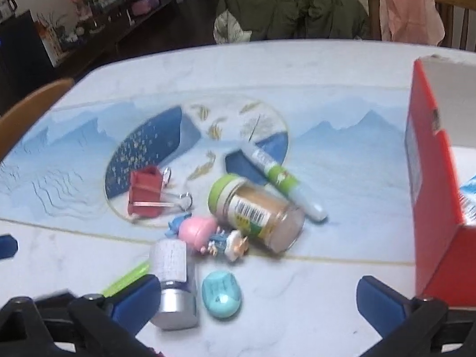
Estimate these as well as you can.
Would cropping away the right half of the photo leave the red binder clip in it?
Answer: Yes.
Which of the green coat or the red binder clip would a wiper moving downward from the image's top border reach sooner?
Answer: The green coat.
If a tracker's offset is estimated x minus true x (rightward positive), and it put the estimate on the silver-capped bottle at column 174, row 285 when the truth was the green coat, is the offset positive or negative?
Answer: Negative.
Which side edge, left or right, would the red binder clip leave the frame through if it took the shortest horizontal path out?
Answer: Left.
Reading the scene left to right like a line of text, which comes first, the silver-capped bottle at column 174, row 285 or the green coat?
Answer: The silver-capped bottle.
